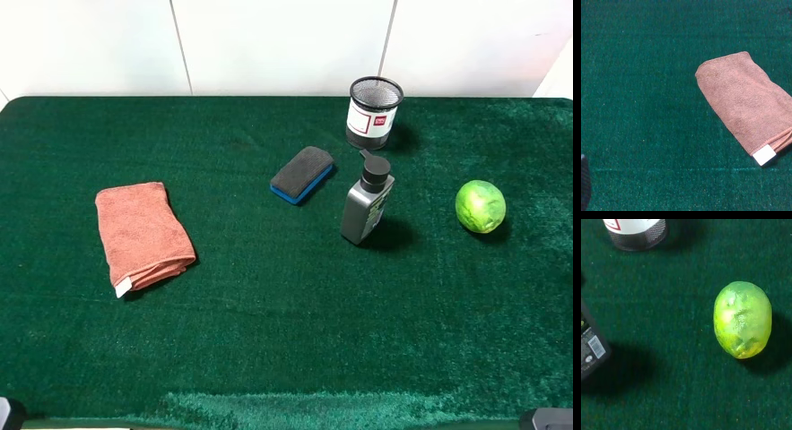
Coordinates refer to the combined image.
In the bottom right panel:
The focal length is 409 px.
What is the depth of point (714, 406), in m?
0.401
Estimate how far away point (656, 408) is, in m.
0.407
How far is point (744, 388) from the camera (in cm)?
40.9
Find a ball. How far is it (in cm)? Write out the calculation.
Location: (742, 319)
Edges: (742, 281), (742, 358)
Apparent size = 358 − 281 = 77 px
Actual size ≈ 8.0 cm
Distance from the camera = focal length × actual size / apparent size = 409 × 8.0 / 77 = 42.5 cm
